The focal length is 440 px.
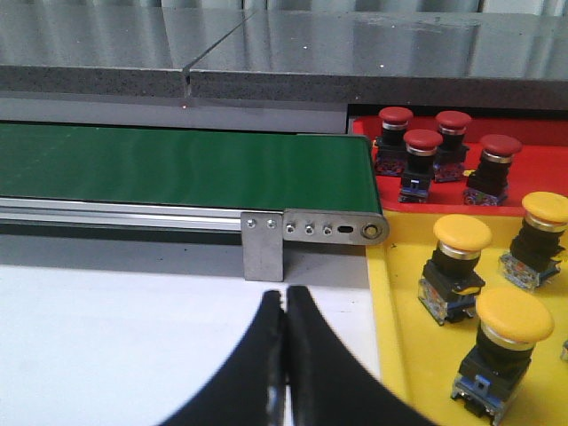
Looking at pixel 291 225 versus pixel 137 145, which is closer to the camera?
pixel 291 225

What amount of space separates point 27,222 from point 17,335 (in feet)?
0.303

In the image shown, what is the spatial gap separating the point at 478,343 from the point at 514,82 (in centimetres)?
41.9

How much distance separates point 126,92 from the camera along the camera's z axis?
0.620 m

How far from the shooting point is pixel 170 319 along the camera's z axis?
335 millimetres

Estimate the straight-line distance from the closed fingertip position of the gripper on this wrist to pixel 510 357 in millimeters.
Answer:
175

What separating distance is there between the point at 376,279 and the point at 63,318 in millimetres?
240

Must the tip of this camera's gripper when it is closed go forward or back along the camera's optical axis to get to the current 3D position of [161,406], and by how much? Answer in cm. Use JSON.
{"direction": "forward", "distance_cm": 15.7}

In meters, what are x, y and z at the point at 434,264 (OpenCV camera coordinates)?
(0.111, 0.044, 0.319)

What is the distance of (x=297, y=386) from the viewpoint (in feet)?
0.257

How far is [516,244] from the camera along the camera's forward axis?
0.352 metres

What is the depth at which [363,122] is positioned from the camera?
1.990 ft

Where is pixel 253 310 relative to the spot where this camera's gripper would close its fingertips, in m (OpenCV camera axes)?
(-0.025, 0.052, 0.226)

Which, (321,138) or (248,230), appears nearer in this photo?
(248,230)

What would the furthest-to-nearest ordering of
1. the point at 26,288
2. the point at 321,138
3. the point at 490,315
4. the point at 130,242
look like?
the point at 321,138, the point at 130,242, the point at 26,288, the point at 490,315

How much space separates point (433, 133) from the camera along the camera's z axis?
1.452ft

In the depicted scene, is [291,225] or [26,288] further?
[26,288]

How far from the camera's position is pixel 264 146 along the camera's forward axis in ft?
1.435

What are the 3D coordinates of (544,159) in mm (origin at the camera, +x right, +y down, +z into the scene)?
(337, -56, 564)

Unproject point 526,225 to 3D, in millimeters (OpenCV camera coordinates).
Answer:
(188, 18, 338)

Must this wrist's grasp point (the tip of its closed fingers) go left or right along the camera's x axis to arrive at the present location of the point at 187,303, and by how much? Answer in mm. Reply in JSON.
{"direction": "left", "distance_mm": 77}

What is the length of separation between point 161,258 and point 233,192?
10.0 centimetres

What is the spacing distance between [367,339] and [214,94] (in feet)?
1.355

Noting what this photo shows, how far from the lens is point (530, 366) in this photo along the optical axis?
0.963ft

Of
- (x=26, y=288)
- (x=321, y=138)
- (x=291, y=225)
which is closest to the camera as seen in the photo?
(x=291, y=225)

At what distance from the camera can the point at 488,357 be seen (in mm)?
244

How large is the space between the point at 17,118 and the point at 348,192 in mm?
569
